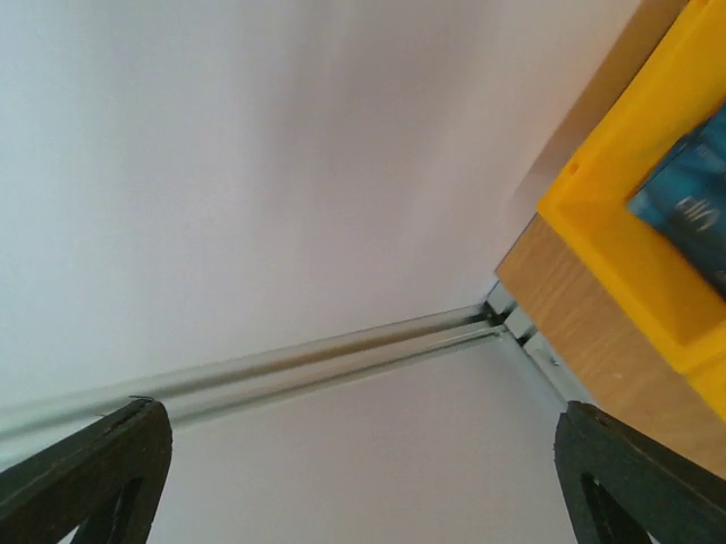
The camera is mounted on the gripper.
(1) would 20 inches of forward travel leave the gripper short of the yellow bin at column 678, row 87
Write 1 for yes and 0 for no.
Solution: 0
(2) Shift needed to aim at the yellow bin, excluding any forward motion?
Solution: 6.1 inches right / 2.3 inches up.
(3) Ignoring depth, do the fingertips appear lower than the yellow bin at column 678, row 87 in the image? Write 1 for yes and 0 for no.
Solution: 1.
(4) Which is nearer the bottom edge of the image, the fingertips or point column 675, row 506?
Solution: Point column 675, row 506.
